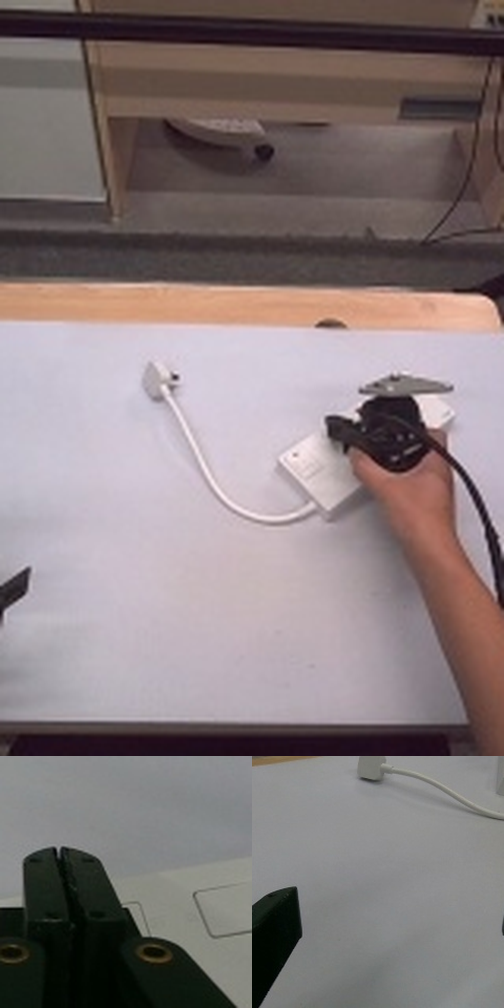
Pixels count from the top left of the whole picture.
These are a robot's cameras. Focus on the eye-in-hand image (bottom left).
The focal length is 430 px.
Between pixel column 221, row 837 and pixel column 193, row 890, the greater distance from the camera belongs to pixel column 221, row 837.
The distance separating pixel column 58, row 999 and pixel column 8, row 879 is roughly 3.2in.
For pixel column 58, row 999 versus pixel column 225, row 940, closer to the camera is pixel column 58, row 999.
